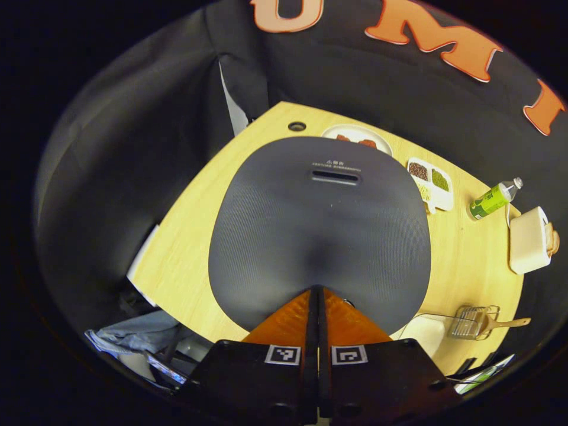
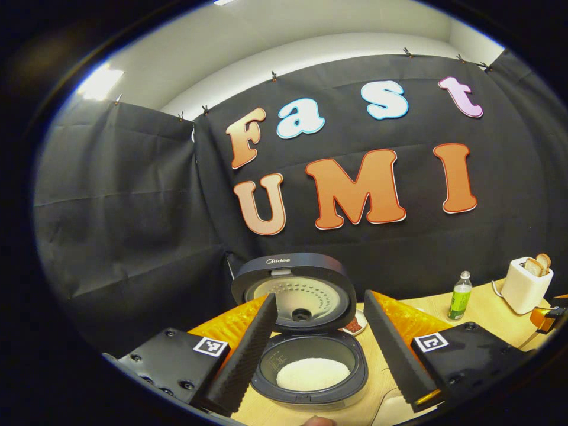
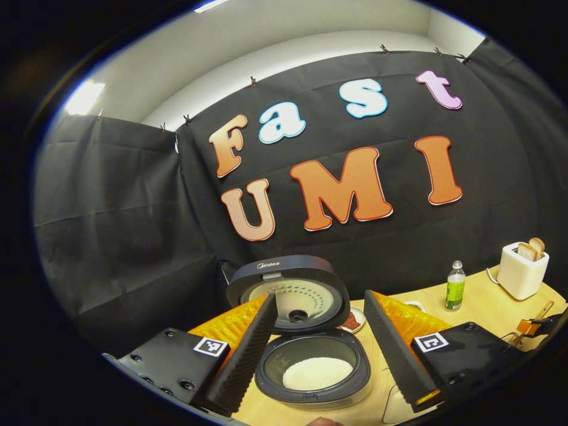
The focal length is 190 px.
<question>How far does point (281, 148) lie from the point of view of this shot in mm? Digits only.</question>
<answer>785</answer>
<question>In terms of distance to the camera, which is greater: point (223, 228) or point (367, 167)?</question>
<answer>point (223, 228)</answer>
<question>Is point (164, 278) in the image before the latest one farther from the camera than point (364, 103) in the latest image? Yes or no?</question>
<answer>yes</answer>
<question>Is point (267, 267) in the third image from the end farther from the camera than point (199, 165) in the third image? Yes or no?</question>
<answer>no</answer>
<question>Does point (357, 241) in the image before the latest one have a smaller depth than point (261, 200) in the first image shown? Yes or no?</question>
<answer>no</answer>
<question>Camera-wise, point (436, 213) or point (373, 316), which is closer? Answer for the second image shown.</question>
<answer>point (373, 316)</answer>
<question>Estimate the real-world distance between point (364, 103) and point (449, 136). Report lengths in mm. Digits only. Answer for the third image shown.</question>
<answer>379</answer>
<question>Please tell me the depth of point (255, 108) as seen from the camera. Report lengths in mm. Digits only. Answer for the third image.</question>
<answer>844</answer>
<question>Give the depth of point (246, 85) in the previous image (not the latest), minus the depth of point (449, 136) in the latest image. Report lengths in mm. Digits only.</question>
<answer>500</answer>
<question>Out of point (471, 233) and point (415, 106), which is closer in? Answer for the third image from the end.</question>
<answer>point (471, 233)</answer>
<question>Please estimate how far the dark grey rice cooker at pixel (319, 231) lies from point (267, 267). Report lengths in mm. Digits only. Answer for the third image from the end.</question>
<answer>55</answer>
